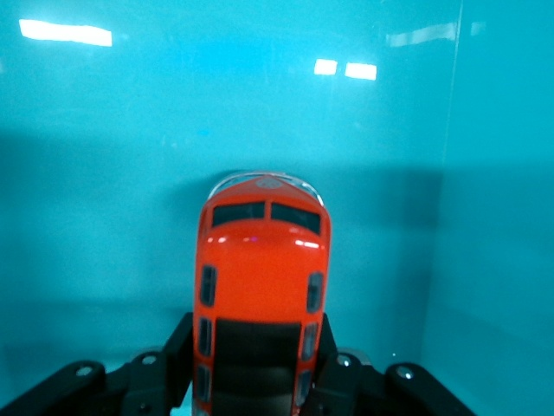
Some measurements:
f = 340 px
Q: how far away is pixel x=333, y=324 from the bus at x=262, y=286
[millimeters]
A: Around 96 mm.
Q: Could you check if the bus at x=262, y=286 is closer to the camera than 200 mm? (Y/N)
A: Y
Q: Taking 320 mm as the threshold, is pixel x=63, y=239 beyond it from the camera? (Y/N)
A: N
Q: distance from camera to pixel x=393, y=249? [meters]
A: Maybe 0.177 m.
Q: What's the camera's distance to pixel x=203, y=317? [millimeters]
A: The camera is 106 mm from pixel x=203, y=317.
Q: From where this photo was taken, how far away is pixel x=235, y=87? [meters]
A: It's about 0.143 m away.
